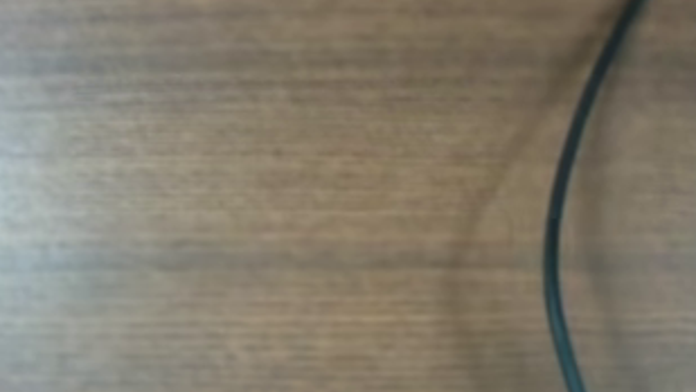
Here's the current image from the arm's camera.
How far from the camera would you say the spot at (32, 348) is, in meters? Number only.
0.220
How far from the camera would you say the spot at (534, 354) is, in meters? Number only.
0.218
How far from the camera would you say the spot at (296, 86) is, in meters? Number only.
0.223
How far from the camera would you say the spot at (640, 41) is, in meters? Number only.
0.222
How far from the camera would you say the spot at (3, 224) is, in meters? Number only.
0.223
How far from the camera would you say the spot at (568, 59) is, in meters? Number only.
0.222
